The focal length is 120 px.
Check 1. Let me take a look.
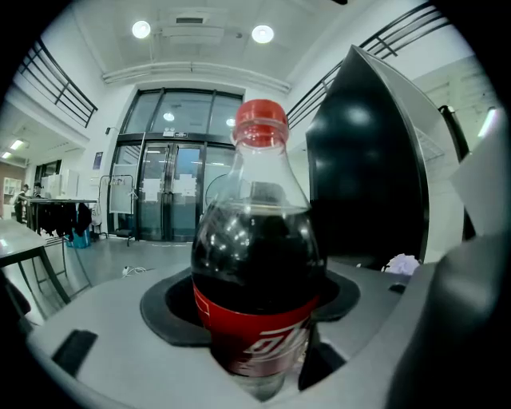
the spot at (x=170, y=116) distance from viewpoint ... 2.50 m.
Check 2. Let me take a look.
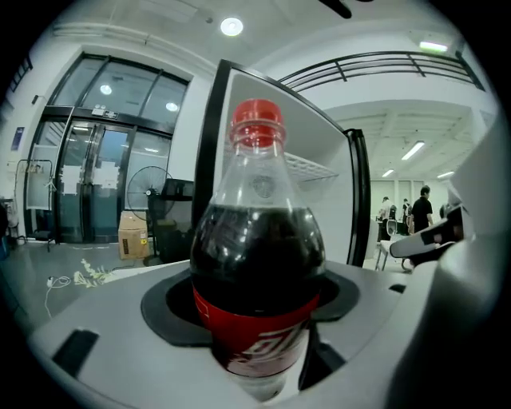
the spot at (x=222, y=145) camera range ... 0.14 m.
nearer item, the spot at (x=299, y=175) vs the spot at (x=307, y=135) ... The spot at (x=307, y=135).
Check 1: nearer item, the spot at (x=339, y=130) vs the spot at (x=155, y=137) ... The spot at (x=339, y=130).
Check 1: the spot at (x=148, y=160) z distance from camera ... 2.35 m.
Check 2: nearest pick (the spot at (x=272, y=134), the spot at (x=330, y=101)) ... The spot at (x=272, y=134).
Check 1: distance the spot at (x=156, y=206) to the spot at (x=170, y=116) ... 2.43 m.
